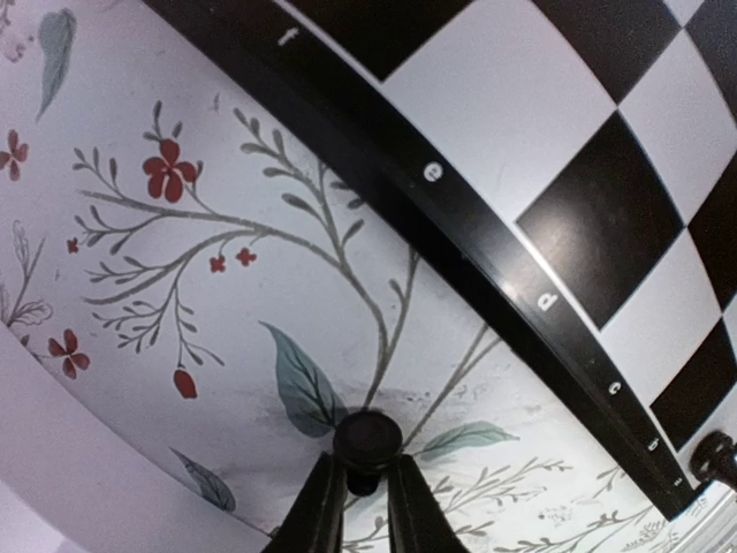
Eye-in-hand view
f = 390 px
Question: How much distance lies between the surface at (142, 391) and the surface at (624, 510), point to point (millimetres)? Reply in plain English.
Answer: Roughly 171 mm.

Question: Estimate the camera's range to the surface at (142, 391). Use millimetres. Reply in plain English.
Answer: Estimated at 86 mm.

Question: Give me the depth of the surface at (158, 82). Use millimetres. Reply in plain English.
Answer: About 69 mm from the camera.

